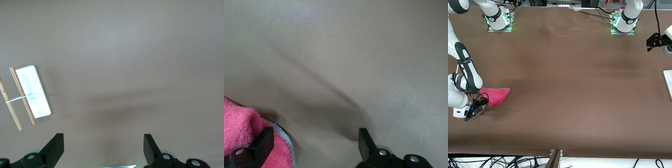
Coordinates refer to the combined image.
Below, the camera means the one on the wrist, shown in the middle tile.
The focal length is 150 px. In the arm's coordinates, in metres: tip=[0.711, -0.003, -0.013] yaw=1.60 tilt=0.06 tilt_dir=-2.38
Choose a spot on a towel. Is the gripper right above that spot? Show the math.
Towel: at (232, 129)
Going straight down, the gripper lands at: (317, 130)
Offset right in the picture ≈ -0.061 m
Offset up in the picture ≈ 0.023 m
Picture right, in the arm's axes = (cos(yaw), sin(yaw)) = (cos(1.60), sin(1.60)) = (-0.029, 1.000)
Picture up, in the arm's axes = (-sin(yaw), cos(yaw)) = (-1.000, -0.029)
Move = offset right × picture right + offset up × picture up = -0.061 × (-0.029, 1.000) + 0.023 × (-1.000, -0.029) = (-0.021, -0.062) m
New position = tip + move = (0.711, -0.003) + (-0.021, -0.062) = (0.690, -0.065) m
Length of the move = √((-0.021)² + (-0.062)²) = 0.065 m
Lined up (within 0.02 m)? 0.065 ≥ 0.02, so no
